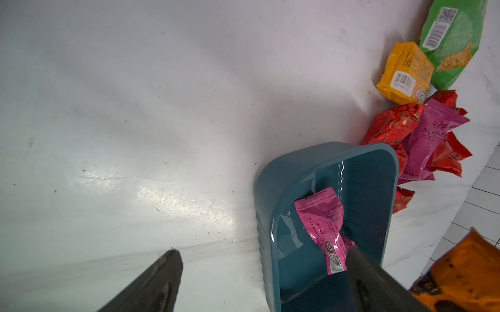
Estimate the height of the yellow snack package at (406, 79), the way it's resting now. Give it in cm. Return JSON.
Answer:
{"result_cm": 2.8}
